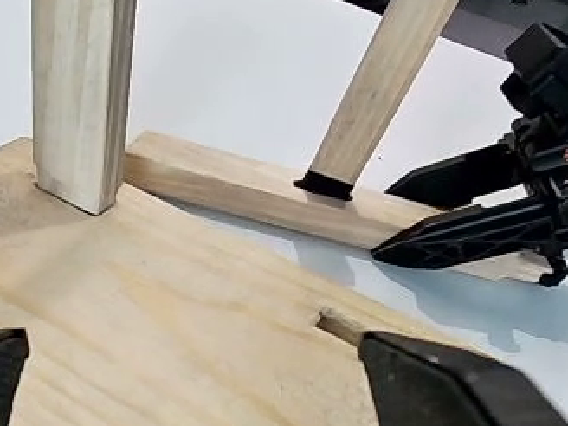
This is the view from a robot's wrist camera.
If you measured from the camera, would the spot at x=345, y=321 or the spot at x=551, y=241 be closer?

The spot at x=345, y=321

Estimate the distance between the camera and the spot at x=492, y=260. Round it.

Approximately 12 in

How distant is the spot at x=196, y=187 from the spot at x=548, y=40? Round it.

Approximately 7 in

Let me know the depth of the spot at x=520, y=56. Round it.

Approximately 11 in

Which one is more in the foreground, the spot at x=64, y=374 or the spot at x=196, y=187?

The spot at x=64, y=374

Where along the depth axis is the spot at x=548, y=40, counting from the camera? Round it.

Approximately 11 in

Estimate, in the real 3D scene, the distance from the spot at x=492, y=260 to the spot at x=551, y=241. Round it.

Approximately 1 in

